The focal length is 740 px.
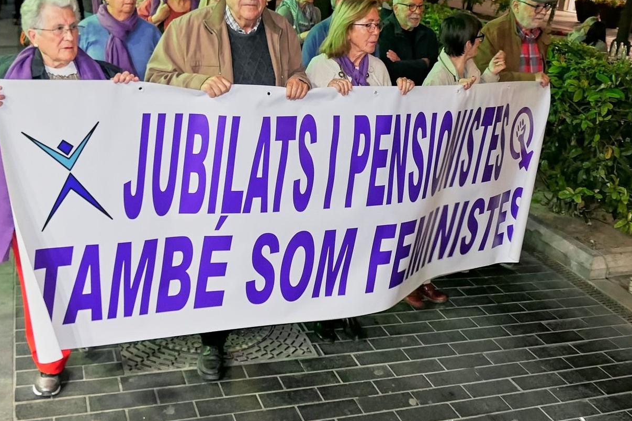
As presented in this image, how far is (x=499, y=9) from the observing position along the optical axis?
47.5 ft

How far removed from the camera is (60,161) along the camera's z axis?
3.21 metres

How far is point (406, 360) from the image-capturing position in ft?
14.2

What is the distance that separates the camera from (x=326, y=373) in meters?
4.13

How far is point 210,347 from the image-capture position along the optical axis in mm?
4027

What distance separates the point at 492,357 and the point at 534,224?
2.17 m

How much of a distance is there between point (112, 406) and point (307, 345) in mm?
1205

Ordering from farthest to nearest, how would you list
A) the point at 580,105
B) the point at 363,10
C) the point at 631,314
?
the point at 580,105
the point at 631,314
the point at 363,10

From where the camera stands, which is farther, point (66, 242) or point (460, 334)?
point (460, 334)

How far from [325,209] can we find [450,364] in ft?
4.14

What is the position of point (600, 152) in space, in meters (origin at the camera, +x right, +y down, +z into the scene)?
(2.40, -0.49, 6.16)

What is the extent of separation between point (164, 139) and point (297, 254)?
937 millimetres

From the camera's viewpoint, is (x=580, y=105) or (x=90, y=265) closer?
(x=90, y=265)

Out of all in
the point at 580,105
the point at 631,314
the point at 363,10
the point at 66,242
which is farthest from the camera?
the point at 580,105

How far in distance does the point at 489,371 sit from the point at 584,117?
2.67 metres

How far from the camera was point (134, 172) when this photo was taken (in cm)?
335

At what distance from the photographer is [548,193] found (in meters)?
6.83

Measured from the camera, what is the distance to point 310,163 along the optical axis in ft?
12.2

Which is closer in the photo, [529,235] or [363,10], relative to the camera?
[363,10]

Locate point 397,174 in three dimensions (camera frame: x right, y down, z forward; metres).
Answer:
(0.44, -0.19, 4.00)

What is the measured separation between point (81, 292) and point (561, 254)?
4.02 metres

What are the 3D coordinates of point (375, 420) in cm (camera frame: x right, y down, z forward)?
(30, 104, 376)

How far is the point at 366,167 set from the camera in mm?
3881
